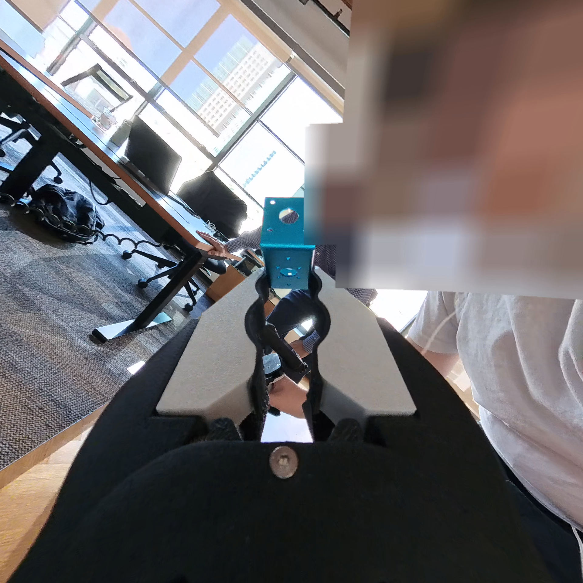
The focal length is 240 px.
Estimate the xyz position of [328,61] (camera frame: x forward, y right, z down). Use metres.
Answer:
(2.817, 0.428, -2.645)

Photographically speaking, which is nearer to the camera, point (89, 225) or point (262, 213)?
point (89, 225)

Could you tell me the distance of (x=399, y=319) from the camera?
327.7 centimetres

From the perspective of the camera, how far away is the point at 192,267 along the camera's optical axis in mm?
1311

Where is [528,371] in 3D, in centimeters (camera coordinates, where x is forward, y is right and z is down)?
(24.8, 24.1, 8.2)

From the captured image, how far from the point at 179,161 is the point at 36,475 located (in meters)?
1.239

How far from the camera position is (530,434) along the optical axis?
0.276 metres

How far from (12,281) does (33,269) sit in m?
0.146

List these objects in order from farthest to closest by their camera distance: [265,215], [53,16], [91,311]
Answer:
[53,16] → [91,311] → [265,215]

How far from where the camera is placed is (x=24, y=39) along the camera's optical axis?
3.243 metres

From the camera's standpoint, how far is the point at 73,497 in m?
0.049

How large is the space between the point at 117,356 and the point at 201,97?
3.566 metres

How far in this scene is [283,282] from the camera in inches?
5.21

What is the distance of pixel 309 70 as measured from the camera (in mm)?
2924

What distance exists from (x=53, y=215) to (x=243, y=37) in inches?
132.07

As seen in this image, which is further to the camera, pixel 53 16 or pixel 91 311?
pixel 53 16

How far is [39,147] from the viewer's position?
131.7cm

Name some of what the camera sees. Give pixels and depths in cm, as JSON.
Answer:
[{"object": "wood-topped desk", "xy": [131, 179], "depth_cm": 95.8}, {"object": "teal metal bracket", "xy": [285, 244], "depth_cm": 10.3}, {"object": "white T-shirt", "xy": [511, 378], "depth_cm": 26.2}]
